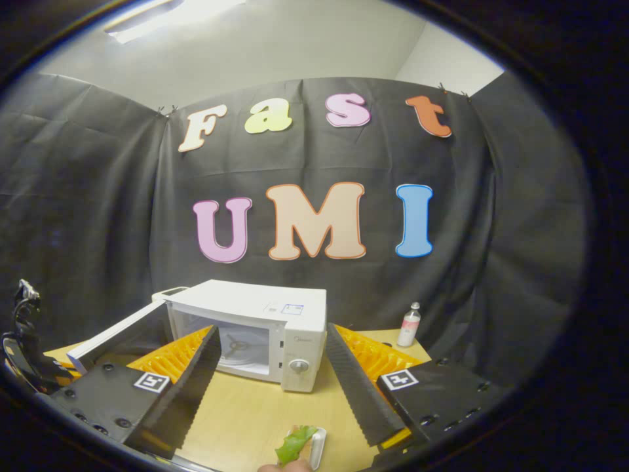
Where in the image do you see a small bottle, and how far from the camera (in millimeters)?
[410, 324], 608 millimeters

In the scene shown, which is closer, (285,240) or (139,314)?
(139,314)

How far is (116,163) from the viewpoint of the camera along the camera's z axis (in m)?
0.63

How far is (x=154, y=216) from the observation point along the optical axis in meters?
0.84

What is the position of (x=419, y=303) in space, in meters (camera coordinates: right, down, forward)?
(0.451, 0.308, 0.758)

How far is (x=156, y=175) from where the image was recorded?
2.880 ft

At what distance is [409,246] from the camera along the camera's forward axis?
755 mm

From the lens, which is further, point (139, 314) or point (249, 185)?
point (249, 185)

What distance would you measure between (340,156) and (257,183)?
359 mm

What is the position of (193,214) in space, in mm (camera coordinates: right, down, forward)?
(-536, -116, 826)

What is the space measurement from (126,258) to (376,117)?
1.39m

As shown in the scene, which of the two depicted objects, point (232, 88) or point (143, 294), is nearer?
point (143, 294)

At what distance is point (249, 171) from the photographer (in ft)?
2.67

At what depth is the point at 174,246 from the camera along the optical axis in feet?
2.73

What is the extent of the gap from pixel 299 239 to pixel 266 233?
0.13 meters

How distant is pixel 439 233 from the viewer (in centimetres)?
74.4

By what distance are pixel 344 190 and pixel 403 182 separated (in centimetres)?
24.7

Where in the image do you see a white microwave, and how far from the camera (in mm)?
(272, 314), 418 mm

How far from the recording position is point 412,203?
2.466 ft
